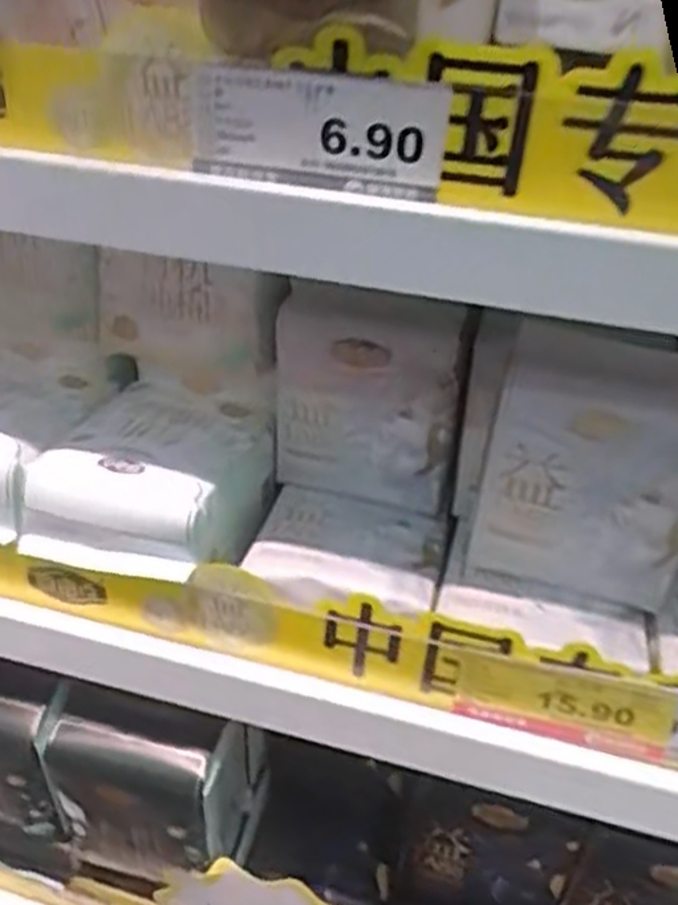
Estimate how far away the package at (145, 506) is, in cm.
44.4
